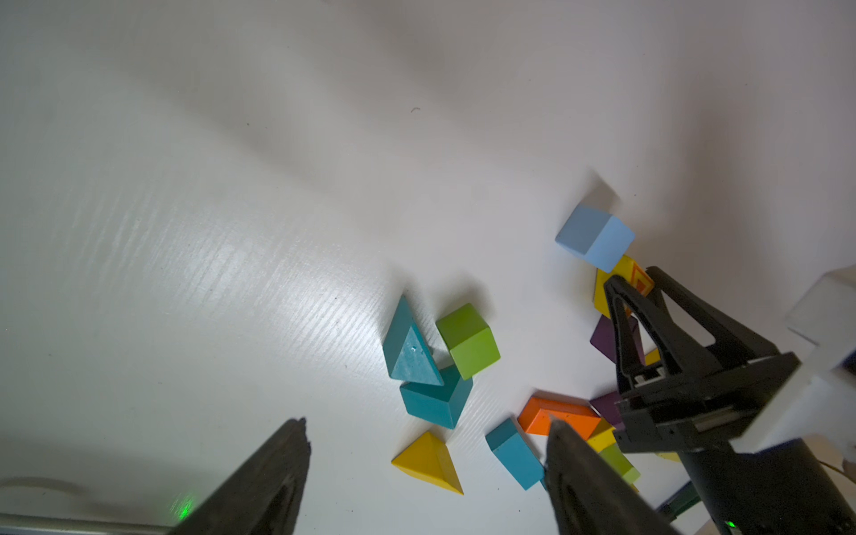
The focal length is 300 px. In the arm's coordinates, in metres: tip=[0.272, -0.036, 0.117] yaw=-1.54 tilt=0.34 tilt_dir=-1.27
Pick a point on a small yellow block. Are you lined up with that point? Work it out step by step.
Small yellow block: at (423, 461)
Going straight down, the gripper lands at: (372, 288)
Error right in the image: about 0.029 m
Error up in the image: about -0.142 m
Image right, in the arm's axes = (cos(yaw), sin(yaw)) = (cos(-1.54), sin(-1.54)) = (0.031, -1.000)
Image up, in the arm's axes = (-sin(yaw), cos(yaw)) = (1.000, 0.031)
Move = error right * image right + error up * image up = 0.029 * (0.031, -1.000) + (-0.142) * (1.000, 0.031) = (-0.141, -0.033) m
New position = tip + move = (0.272, -0.036) + (-0.141, -0.033) = (0.131, -0.069) m
Distance to move = sqrt((-0.141)^2 + (-0.033)^2) = 0.145 m
Lined up (within 0.02 m)? 0.145 >= 0.02, so no
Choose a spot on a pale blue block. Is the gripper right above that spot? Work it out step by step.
Pale blue block: at (595, 236)
Going straight down, the gripper lands at: (372, 288)
Error right in the image: about 0.138 m
Error up in the image: about 0.028 m
Image right, in the arm's axes = (cos(yaw), sin(yaw)) = (cos(-1.54), sin(-1.54)) = (0.031, -1.000)
Image up, in the arm's axes = (-sin(yaw), cos(yaw)) = (1.000, 0.031)
Move = error right * image right + error up * image up = 0.138 * (0.031, -1.000) + 0.028 * (1.000, 0.031) = (0.032, -0.137) m
New position = tip + move = (0.272, -0.036) + (0.032, -0.137) = (0.304, -0.173) m
Distance to move = sqrt(0.032^2 + (-0.137)^2) = 0.141 m
Lined up (within 0.02 m)? 0.141 >= 0.02, so no
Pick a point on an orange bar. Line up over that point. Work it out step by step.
Orange bar: at (539, 409)
Going straight down, the gripper lands at: (372, 288)
Error right in the image: about 0.138 m
Error up in the image: about -0.127 m
Image right, in the arm's axes = (cos(yaw), sin(yaw)) = (cos(-1.54), sin(-1.54)) = (0.031, -1.000)
Image up, in the arm's axes = (-sin(yaw), cos(yaw)) = (1.000, 0.031)
Move = error right * image right + error up * image up = 0.138 * (0.031, -1.000) + (-0.127) * (1.000, 0.031) = (-0.123, -0.142) m
New position = tip + move = (0.272, -0.036) + (-0.123, -0.142) = (0.149, -0.178) m
Distance to move = sqrt((-0.123)^2 + (-0.142)^2) = 0.188 m
Lined up before moving (within 0.02 m)? 0.188 >= 0.02, so no
